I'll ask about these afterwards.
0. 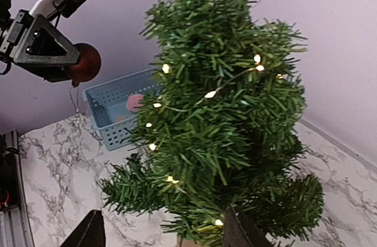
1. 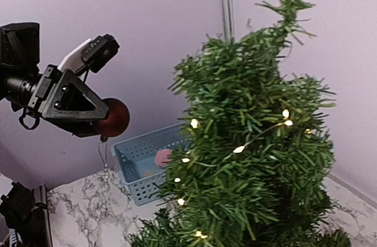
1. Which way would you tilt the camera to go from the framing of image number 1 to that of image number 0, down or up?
down
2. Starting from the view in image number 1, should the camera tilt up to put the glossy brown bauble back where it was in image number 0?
no
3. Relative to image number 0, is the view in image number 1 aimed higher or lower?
higher
